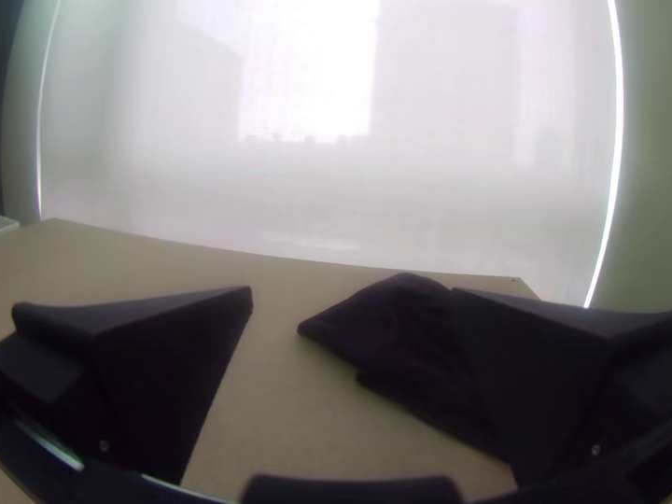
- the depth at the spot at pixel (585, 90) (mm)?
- Roughly 491 mm from the viewpoint.
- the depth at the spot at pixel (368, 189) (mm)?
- Roughly 645 mm from the viewpoint.
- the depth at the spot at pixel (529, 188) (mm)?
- Roughly 589 mm from the viewpoint.
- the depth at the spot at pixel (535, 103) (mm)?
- Roughly 528 mm from the viewpoint.
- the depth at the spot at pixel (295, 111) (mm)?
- Roughly 619 mm from the viewpoint.
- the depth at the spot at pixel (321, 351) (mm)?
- Roughly 329 mm from the viewpoint.
